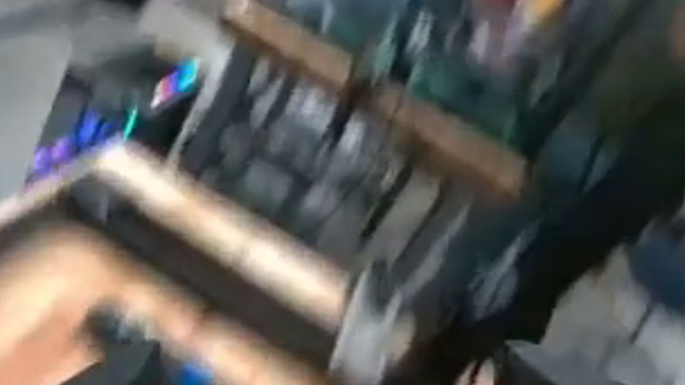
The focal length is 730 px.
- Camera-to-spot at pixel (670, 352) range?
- 10.7 ft
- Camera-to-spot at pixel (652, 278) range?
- 10.5 ft
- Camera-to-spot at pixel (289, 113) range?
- 10.3 ft
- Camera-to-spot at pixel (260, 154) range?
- 9.3 ft
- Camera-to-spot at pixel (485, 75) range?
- 5.4 ft
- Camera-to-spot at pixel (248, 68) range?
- 5.6 ft
